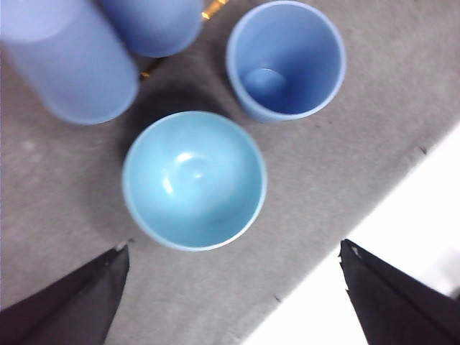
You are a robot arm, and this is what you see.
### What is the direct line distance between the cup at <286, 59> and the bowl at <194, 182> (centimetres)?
14.7cm.

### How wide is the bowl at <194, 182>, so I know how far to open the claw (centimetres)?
12.2cm.

